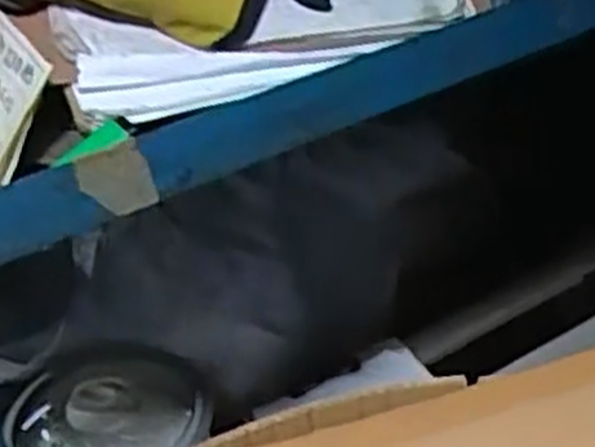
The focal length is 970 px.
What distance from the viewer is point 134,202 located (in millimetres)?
636

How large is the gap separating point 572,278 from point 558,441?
993 mm

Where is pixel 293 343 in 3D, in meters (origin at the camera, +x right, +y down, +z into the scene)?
(-0.004, 0.155, 1.263)

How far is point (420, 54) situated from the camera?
72.9 cm

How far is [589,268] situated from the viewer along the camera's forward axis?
4.773 feet

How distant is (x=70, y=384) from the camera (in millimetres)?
1063

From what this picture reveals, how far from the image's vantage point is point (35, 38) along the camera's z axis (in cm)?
69.5

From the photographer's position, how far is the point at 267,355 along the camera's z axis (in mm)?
1240

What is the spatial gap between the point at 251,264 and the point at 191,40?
590 mm

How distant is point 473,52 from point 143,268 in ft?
1.80

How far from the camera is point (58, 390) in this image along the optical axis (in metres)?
1.07

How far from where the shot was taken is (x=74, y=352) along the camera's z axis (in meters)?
1.10

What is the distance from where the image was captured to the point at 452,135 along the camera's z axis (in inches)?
53.51

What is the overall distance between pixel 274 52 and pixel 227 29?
3.7 centimetres

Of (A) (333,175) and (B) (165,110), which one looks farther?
(A) (333,175)

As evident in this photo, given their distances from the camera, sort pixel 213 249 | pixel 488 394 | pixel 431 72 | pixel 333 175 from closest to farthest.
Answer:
pixel 488 394, pixel 431 72, pixel 213 249, pixel 333 175

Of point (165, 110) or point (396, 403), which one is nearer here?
point (396, 403)

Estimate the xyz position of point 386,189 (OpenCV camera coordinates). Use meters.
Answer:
(0.131, -0.050, 1.418)

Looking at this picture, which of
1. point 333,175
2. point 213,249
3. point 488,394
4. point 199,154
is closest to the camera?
point 488,394

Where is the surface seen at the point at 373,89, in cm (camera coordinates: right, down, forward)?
(5.5, -9.7, 70.2)

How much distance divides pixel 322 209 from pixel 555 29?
72.7cm

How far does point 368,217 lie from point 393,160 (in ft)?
0.41
